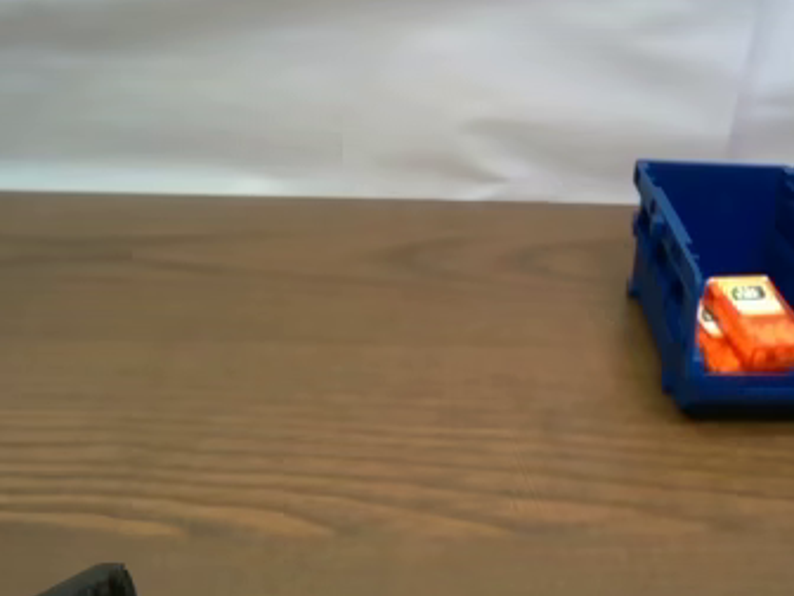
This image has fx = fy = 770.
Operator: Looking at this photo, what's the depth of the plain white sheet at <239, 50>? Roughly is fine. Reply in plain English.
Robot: The camera is separated from the plain white sheet at <239, 50> by 55 cm.
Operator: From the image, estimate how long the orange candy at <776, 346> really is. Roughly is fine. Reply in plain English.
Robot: In real life, the orange candy at <776, 346> is about 6 cm long.
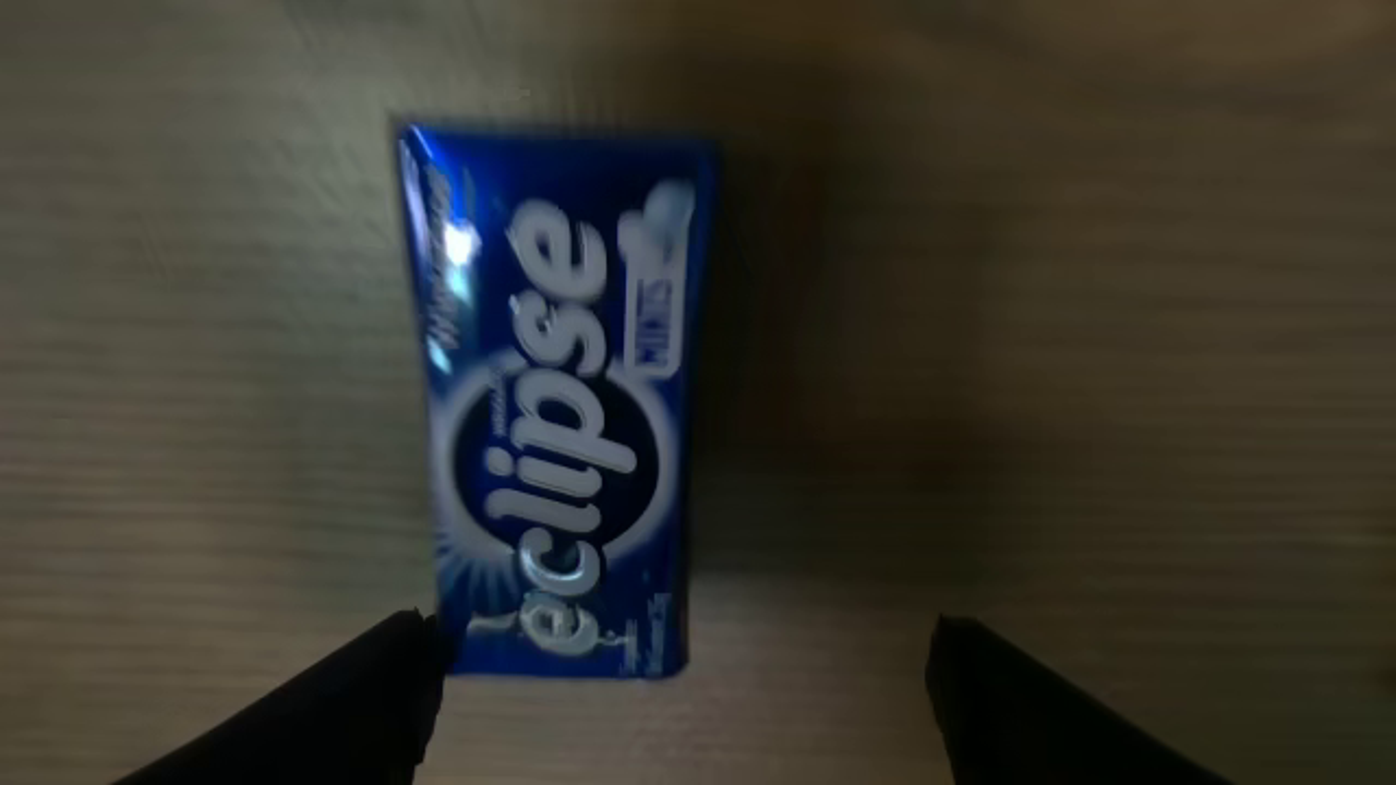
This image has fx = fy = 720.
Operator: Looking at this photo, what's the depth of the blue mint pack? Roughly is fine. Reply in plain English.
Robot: The camera is separated from the blue mint pack by 8 cm.
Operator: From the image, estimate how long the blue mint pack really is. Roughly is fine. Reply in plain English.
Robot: In real life, the blue mint pack is about 7 cm long.
